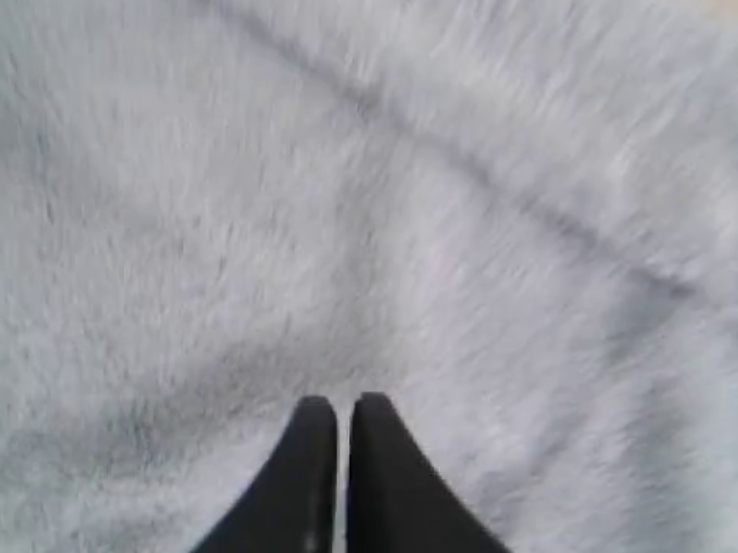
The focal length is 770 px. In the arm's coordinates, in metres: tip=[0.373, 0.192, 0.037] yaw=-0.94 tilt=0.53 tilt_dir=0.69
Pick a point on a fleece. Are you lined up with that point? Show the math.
Fleece: pixel (202, 165)
Spot straight below the gripper: (351, 431)
Gap right in the image ≈ -0.034 m
Gap up in the image ≈ 0.058 m
Image right, in the arm's axes = (cos(yaw), sin(yaw)) = (cos(-0.94), sin(-0.94)) = (0.590, -0.808)
Image up, in the arm's axes = (-sin(yaw), cos(yaw)) = (0.808, 0.590)
Move = gap right * image right + gap up * image up = -0.034 * (0.590, -0.808) + 0.058 * (0.808, 0.590) = (0.027, 0.062) m
New position = tip + move = (0.373, 0.192) + (0.027, 0.062) = (0.400, 0.254) m
Distance to move = sqrt(0.027^2 + 0.062^2) = 0.068 m
Lined up (within 0.02 m)? 0.068 >= 0.02, so no
